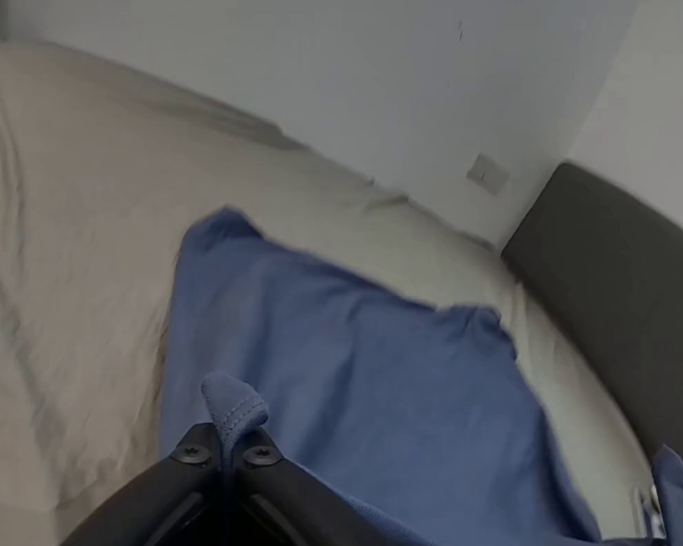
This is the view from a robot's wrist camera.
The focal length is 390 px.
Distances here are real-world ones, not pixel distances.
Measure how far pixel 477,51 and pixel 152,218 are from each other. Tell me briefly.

roughly 131 cm

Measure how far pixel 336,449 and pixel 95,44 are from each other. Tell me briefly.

roughly 143 cm

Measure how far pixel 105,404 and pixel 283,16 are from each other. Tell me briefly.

roughly 127 cm

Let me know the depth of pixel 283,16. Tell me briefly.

Close to 110 cm.

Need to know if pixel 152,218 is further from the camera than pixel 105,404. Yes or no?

Yes

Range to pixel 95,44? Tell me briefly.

Approximately 102 cm.

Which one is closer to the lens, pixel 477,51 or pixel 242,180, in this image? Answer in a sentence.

Pixel 242,180 is nearer the lens.

